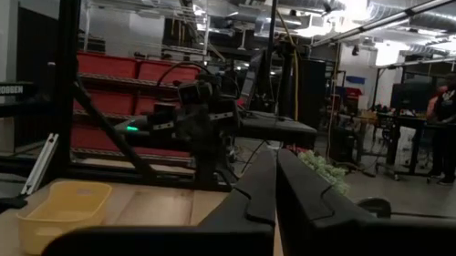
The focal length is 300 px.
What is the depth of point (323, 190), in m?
0.073
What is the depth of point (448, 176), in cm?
423.7
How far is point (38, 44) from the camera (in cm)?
345.2
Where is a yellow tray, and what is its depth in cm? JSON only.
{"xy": [71, 210], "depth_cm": 54.4}
